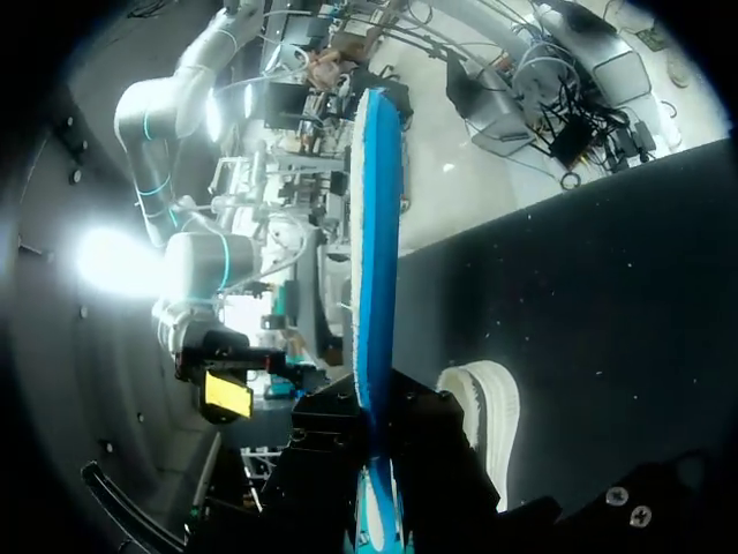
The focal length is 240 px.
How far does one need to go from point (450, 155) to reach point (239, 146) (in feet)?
16.995

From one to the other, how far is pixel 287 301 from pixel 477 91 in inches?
84.08

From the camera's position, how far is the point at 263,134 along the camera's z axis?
4.326 meters

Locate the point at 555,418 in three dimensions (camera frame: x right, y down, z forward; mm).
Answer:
(147, 110, 138)

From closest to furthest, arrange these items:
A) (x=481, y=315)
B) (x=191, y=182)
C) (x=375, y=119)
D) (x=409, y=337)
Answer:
(x=375, y=119) → (x=481, y=315) → (x=409, y=337) → (x=191, y=182)

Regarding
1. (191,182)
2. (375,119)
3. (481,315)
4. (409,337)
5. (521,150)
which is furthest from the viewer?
(191,182)

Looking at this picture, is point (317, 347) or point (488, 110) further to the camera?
point (317, 347)

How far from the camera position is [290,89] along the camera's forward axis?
138.2 centimetres

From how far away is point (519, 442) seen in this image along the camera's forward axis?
165mm

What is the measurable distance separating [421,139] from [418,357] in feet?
5.791

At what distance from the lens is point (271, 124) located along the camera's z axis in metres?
1.654

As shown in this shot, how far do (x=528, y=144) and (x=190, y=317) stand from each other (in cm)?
112.8

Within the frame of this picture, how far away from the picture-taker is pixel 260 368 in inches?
9.15

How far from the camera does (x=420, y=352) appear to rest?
33.4 centimetres

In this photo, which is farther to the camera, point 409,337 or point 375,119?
point 409,337

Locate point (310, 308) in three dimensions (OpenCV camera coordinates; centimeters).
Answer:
(-37.1, 13.5, 134.3)

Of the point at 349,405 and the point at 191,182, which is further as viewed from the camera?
the point at 191,182

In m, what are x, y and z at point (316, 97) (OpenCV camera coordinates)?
(-0.519, -1.623, 1.608)

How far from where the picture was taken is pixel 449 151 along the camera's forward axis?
1.313m

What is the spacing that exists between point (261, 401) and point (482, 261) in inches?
76.96

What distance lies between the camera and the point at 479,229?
0.771 feet

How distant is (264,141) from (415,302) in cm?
183.7

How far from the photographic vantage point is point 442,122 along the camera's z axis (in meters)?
1.354
